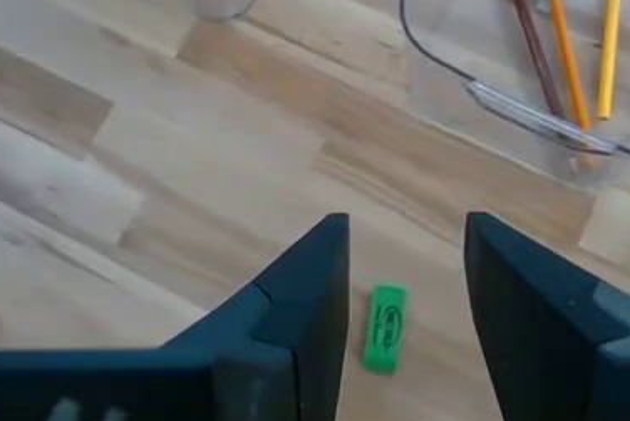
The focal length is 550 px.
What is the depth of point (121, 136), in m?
0.356
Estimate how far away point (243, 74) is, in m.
0.367
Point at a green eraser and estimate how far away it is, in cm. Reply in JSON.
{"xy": [386, 327], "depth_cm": 31.7}
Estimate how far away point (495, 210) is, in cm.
34.3
